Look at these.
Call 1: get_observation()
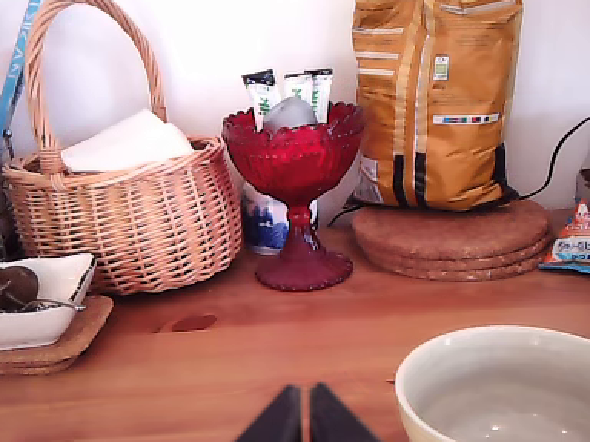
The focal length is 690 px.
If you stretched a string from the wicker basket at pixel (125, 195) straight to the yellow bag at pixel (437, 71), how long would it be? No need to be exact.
approx. 271 millimeters
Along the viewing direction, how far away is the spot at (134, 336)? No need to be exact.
approx. 537 millimeters
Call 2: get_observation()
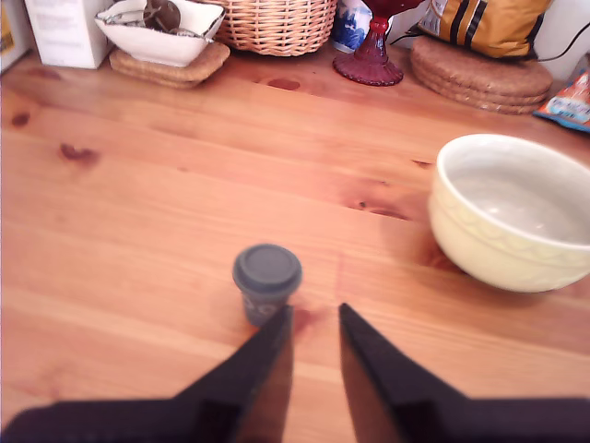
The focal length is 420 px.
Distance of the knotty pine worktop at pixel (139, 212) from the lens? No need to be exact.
approx. 286 millimeters
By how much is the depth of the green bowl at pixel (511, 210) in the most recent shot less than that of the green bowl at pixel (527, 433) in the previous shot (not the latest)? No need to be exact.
54 millimeters
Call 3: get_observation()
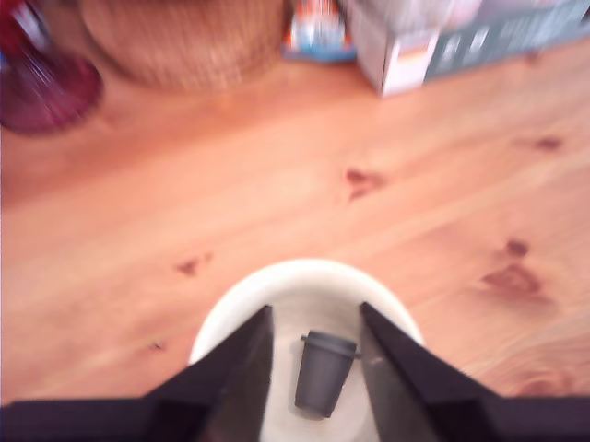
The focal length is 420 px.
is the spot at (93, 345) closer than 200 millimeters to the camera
nope
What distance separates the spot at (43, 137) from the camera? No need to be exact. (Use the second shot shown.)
approx. 336 millimeters
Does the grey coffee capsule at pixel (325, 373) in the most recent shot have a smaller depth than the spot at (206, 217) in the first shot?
yep
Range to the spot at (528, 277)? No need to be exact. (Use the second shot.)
approx. 231 millimeters
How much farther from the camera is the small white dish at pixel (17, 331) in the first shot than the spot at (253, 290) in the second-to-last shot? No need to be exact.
281 millimeters
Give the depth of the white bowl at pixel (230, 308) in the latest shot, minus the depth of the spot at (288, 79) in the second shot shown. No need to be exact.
-278 millimeters
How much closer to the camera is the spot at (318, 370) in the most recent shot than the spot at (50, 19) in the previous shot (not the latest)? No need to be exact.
179 millimeters
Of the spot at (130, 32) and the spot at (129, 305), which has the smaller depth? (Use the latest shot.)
the spot at (129, 305)
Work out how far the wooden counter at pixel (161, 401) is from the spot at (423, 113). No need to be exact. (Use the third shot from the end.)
approx. 318 millimeters
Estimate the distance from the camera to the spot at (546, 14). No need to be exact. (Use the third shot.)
approx. 326 millimeters
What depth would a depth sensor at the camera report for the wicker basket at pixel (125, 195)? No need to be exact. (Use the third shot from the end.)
approx. 550 millimeters
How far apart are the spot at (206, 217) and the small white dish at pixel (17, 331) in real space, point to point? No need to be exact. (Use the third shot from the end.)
approx. 181 millimeters
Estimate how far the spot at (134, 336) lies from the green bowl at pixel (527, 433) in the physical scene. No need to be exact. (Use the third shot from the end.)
approx. 301 millimeters
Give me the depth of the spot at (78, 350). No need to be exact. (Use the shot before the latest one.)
approx. 207 millimeters
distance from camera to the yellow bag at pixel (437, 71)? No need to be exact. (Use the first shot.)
approx. 574 millimeters
